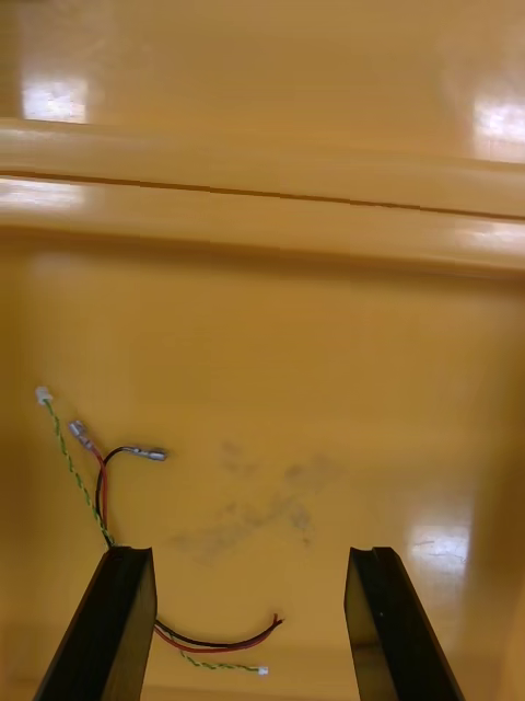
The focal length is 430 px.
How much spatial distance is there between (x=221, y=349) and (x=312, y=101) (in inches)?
4.65

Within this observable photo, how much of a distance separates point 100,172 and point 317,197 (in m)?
0.068

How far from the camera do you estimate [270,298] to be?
20.6 centimetres

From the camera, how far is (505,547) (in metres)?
0.239

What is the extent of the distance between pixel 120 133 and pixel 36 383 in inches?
5.41

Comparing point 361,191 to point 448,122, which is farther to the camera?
point 448,122

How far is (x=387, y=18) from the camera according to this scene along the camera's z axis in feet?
0.582

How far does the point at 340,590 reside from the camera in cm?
24.5

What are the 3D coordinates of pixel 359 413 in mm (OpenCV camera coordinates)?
(54, 32, 220)

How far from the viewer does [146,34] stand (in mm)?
179

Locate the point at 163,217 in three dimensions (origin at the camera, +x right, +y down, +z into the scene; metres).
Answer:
(-0.028, -0.042, 0.136)

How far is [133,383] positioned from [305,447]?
3.68 inches

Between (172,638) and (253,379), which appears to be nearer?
(253,379)

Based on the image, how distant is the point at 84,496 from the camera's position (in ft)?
0.755

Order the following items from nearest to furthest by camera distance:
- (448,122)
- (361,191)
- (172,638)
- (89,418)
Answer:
(361,191)
(448,122)
(89,418)
(172,638)

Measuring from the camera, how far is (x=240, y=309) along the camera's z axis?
208 mm

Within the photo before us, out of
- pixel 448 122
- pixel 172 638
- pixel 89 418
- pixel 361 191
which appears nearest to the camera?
pixel 361 191

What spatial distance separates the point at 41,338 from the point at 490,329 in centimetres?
22.0

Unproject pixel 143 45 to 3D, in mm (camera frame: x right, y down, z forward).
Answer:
(-46, -129, 180)

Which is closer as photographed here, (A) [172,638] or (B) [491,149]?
(B) [491,149]

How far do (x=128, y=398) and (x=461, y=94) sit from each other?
0.677 ft

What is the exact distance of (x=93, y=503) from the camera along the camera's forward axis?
0.761ft

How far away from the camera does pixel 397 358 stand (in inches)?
8.40
